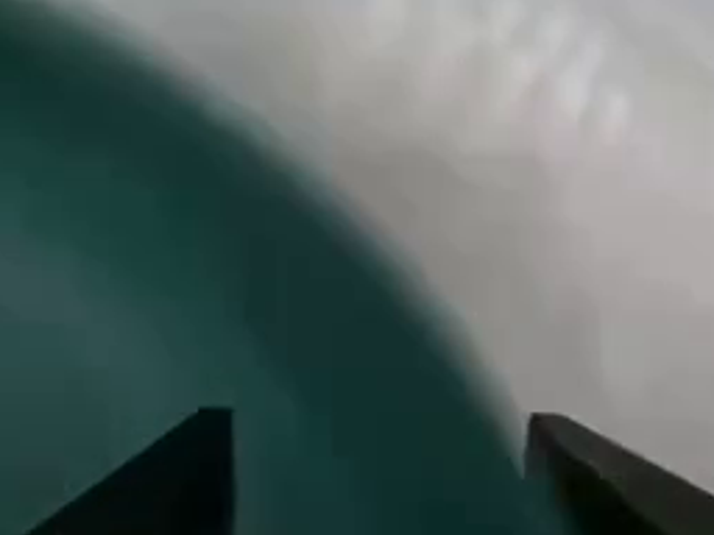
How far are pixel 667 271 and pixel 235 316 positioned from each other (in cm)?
7.4

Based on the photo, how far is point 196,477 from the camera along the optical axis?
85 mm

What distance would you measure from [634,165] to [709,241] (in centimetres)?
2.0

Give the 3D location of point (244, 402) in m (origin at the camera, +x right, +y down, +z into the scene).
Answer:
(-0.019, 0.022, 0.147)

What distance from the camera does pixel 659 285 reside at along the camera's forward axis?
0.159m

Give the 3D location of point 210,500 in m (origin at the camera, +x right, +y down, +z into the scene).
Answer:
(-0.014, 0.023, 0.088)

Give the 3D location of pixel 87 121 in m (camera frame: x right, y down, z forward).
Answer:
(-0.040, -0.022, 0.135)

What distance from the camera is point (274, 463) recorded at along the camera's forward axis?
0.492 ft

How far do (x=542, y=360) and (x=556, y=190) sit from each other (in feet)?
0.096

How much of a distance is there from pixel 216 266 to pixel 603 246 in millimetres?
65

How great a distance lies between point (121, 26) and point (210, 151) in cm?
2.2

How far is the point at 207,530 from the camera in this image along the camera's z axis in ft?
0.284

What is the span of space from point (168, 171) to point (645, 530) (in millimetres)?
89

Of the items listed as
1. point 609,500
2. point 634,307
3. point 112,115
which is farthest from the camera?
point 634,307

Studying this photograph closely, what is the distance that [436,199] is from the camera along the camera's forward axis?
0.486 ft

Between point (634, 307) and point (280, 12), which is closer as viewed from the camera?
point (280, 12)

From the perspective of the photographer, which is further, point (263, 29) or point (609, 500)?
point (263, 29)

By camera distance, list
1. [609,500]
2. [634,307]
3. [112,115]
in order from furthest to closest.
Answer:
[634,307]
[112,115]
[609,500]

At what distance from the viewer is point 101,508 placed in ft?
0.252

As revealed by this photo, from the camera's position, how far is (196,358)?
0.474ft

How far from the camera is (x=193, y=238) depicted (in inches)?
5.54

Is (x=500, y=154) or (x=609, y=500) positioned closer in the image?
(x=609, y=500)

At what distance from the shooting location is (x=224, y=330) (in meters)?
0.144
